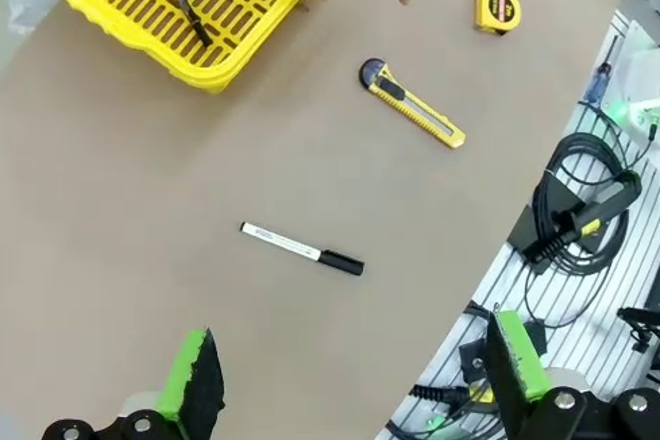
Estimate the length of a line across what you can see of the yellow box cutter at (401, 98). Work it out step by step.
Real span ≈ 14.3 cm
Edges: (363, 64), (456, 148)
Apparent span = √((456 − 363)² + (148 − 64)²) = 125 px
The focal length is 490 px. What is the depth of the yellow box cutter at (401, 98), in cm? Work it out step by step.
Depth = focal length × real span ÷ apparent span = 490 × 14.3 ÷ 125 = 56.1 cm
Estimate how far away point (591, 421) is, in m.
0.094
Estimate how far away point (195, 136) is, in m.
0.507
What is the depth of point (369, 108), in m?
0.540
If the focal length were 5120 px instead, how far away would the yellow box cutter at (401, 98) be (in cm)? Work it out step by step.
Depth = focal length × real span ÷ apparent span = 5120 × 14.3 ÷ 125 = 585.7 cm
